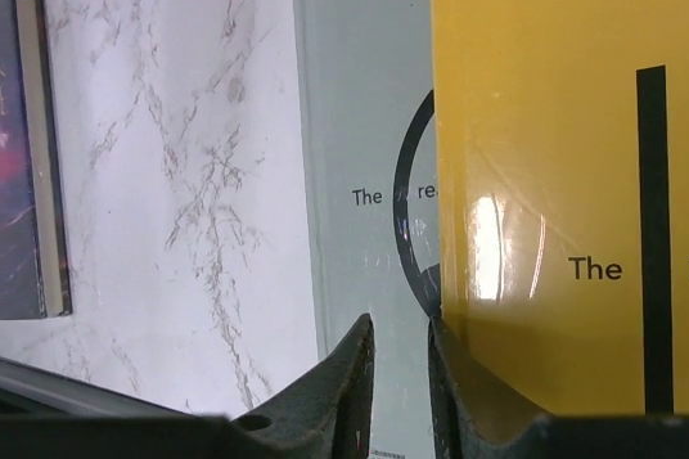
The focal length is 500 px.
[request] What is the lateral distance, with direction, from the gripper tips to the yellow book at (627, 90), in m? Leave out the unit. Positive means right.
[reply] 0.054
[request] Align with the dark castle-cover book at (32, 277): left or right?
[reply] left
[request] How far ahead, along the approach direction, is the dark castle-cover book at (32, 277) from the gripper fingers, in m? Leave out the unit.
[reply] 0.120
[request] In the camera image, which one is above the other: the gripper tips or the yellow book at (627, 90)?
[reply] the yellow book at (627, 90)
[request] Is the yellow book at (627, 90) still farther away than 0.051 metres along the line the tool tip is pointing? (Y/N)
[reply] N
